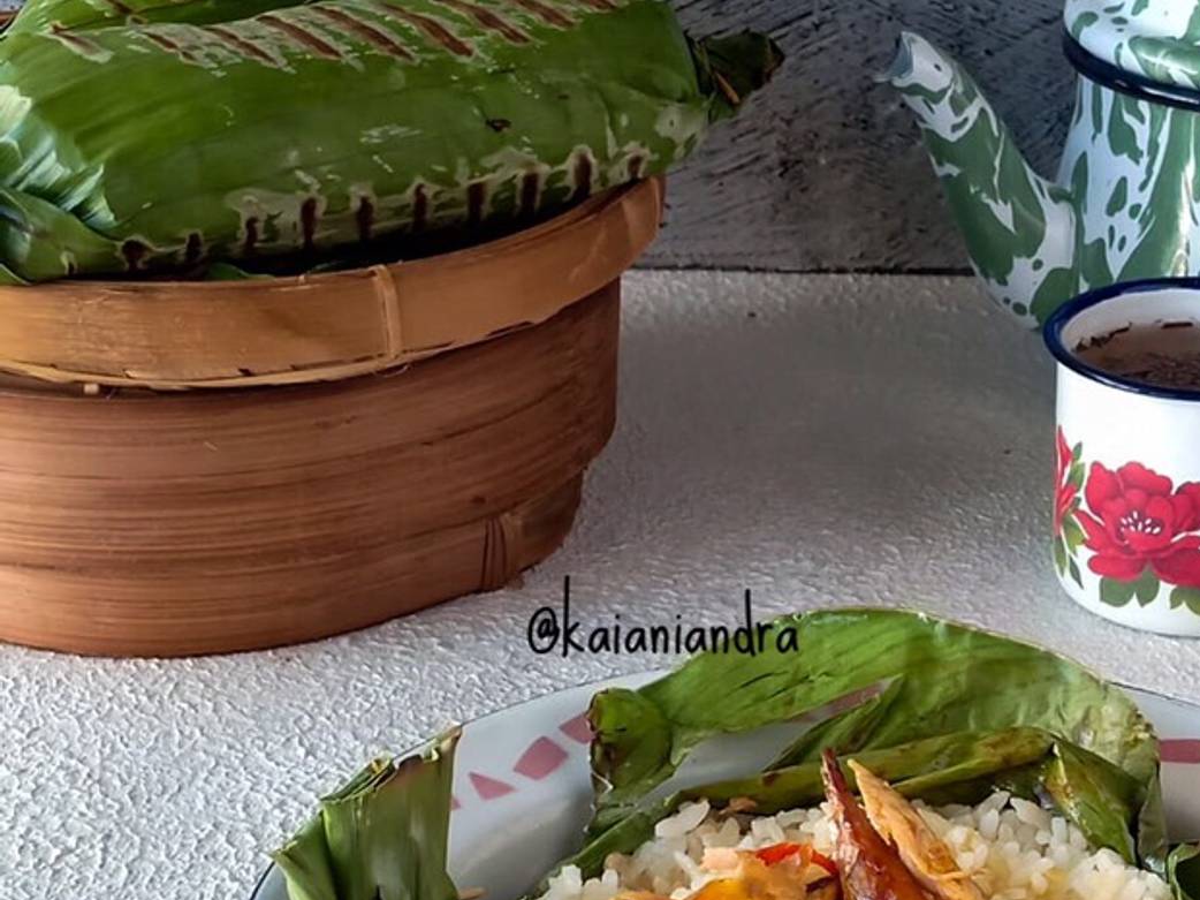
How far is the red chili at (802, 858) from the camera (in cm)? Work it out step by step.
Edge pixels: (754, 852), (835, 863)
Actual span: about 2.1 cm
Apparent span = sqrt((835 - 754)^2 + (863 - 852)^2) = 82 px
Focal length: about 2030 px
Depth = focal length * actual span / apparent span = 2030 * 2.1 / 82 = 52.0 cm
